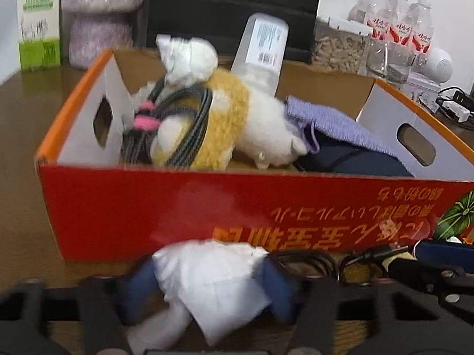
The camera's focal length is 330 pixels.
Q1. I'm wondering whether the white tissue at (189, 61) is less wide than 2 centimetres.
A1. nope

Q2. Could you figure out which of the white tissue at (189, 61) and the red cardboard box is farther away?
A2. the white tissue

